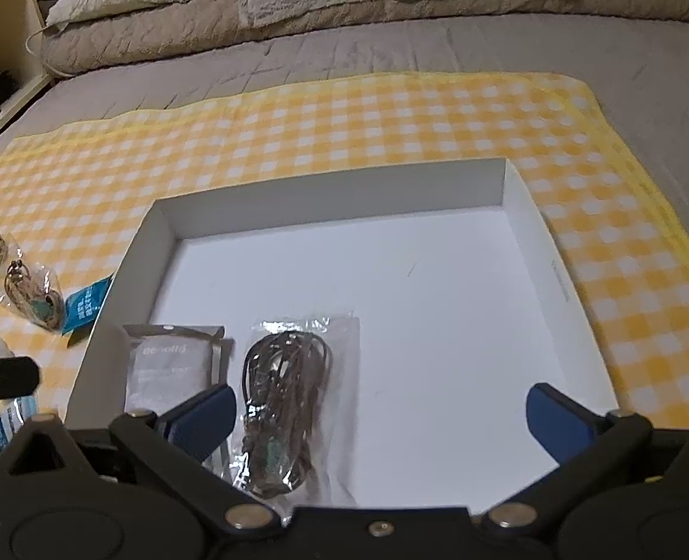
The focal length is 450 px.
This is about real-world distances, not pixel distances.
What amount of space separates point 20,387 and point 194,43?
0.841 meters

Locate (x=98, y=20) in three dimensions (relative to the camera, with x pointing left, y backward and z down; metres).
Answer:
(0.589, -0.797, -0.591)

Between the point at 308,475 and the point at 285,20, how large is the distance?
0.832m

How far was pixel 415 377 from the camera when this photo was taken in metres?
0.283

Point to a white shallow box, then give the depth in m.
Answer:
[551,249], 0.276 m

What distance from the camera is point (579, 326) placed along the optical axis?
23.7 centimetres

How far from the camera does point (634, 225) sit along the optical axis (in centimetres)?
34.1

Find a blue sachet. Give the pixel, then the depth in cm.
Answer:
[86,307], 35.2 cm

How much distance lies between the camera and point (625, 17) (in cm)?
71.5

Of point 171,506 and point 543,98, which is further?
point 543,98

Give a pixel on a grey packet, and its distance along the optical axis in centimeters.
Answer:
(167, 370), 28.4 centimeters

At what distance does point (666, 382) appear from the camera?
0.240 meters

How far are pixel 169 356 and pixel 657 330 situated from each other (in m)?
0.351

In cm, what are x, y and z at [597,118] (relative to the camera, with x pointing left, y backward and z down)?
(-31.0, -46.5, -20.3)

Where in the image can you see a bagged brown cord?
(34, 295)

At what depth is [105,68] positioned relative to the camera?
0.840 metres

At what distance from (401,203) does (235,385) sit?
0.205m

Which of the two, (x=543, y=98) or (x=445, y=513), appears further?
(x=543, y=98)

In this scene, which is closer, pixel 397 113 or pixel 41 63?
pixel 397 113

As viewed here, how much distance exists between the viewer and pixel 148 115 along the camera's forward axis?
24.48 inches

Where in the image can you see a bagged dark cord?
(285,394)

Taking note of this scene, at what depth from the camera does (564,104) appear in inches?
19.24
